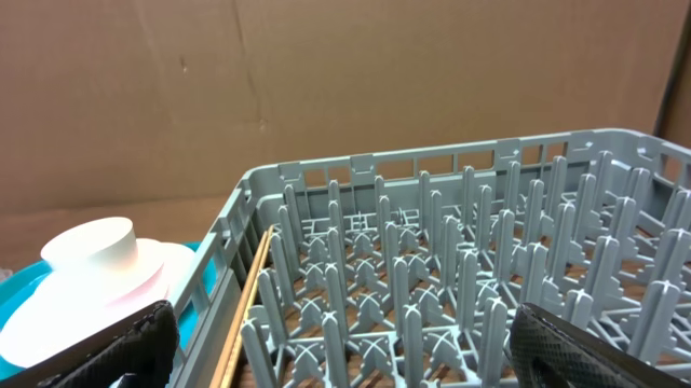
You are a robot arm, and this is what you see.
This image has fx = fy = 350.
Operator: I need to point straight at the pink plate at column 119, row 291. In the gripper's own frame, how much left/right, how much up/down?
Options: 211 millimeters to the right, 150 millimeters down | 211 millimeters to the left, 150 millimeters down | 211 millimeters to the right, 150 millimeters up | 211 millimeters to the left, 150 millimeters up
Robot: 211 millimeters to the left, 150 millimeters down
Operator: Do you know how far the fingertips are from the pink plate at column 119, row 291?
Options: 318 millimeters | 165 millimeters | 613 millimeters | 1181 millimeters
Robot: 318 millimeters
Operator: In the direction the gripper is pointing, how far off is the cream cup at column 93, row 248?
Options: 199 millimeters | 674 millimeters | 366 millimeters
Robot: 199 millimeters
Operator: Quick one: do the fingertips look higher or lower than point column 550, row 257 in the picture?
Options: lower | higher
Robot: lower
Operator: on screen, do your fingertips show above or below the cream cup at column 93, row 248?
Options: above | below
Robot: below
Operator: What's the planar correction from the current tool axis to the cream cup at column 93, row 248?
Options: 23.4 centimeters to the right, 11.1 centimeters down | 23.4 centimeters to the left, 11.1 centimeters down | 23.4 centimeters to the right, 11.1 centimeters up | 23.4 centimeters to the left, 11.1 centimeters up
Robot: 23.4 centimeters to the left, 11.1 centimeters down
